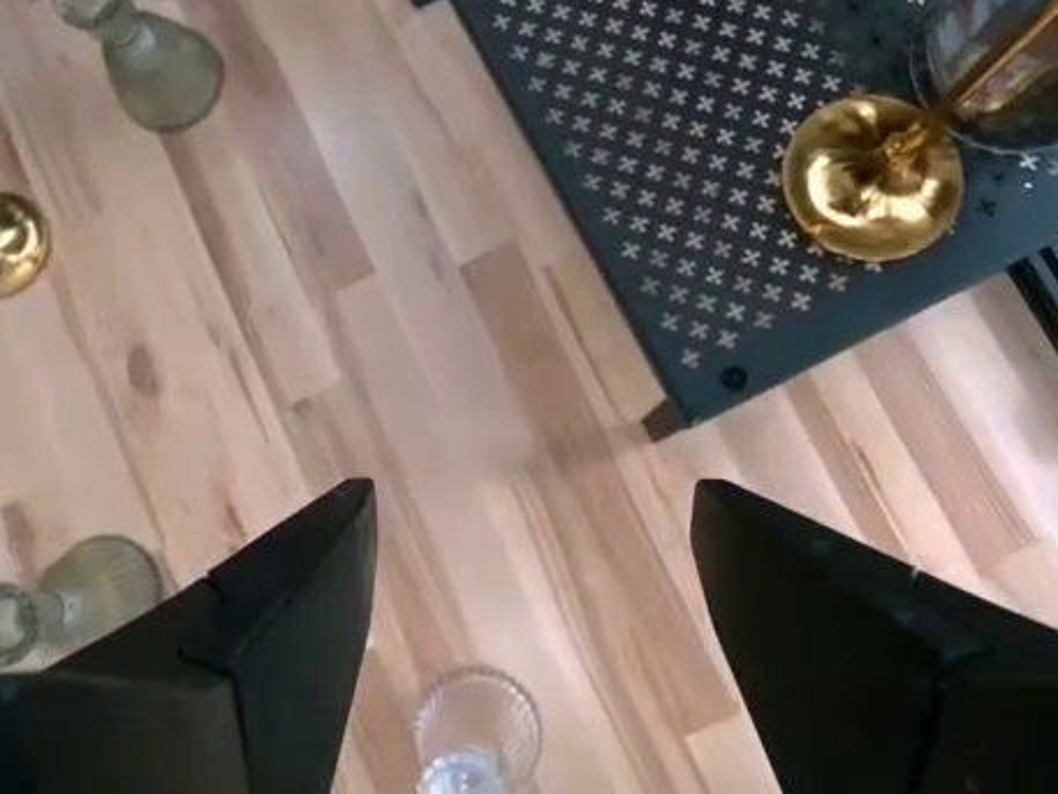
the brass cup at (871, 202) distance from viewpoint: 281 millimetres.
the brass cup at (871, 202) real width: 65 millimetres.
